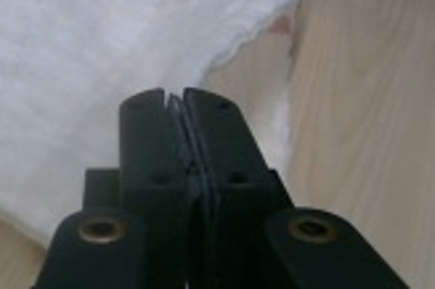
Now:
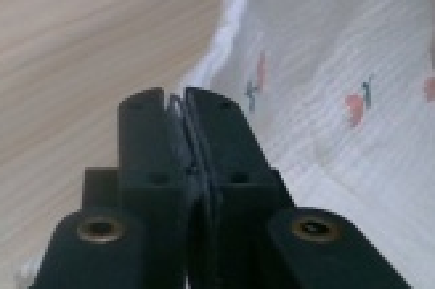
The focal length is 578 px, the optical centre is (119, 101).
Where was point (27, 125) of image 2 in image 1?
out of view
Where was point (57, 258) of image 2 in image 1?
on the gripper
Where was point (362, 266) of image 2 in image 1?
on the gripper
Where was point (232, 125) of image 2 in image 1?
on the gripper
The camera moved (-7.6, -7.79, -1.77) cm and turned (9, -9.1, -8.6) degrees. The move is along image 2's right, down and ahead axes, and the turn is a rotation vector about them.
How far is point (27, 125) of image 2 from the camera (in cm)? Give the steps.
Match in image 1: out of view, so can't triangulate
Depth by eye ≈ 25.6 cm
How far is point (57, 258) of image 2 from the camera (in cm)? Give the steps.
Match in image 1: it moves with the camera, so can't triangulate
Depth by eye ≈ 6.7 cm
